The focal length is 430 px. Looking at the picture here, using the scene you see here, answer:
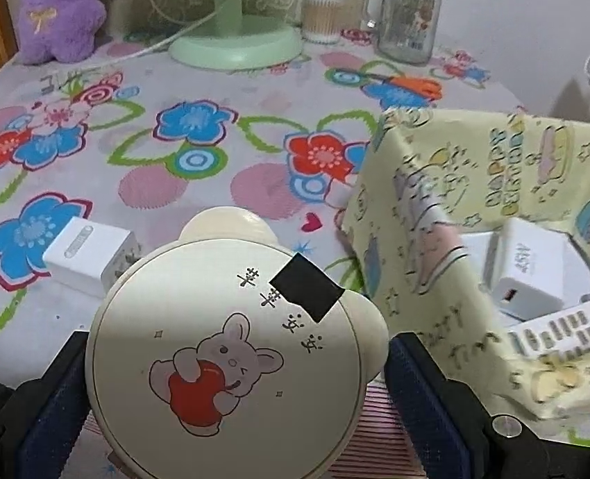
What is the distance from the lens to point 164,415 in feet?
0.31

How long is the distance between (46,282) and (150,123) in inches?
7.62

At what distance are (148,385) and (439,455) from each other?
0.07m

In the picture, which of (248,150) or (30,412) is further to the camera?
(248,150)

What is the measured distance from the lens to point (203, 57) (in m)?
0.46

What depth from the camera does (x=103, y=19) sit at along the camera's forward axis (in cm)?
47.5

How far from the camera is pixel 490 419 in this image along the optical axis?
0.256 ft

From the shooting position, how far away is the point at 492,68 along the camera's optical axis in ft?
2.19

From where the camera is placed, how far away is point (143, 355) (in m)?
0.10

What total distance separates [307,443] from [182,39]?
1.660ft

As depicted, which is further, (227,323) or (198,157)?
(198,157)

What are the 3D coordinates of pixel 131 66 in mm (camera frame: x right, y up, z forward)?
(-197, 212, 465)

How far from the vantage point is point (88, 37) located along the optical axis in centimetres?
47.3

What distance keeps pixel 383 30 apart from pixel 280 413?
1.706 feet

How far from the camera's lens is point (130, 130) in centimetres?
36.0

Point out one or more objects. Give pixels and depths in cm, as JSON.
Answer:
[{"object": "rabbit drawing", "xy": [227, 375], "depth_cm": 10.2}, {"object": "white remote", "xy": [567, 330], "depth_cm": 20.1}, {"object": "box", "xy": [422, 194], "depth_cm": 16.2}]

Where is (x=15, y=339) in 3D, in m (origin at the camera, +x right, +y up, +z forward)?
(-0.159, -0.060, 0.203)

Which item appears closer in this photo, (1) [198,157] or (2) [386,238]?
(2) [386,238]
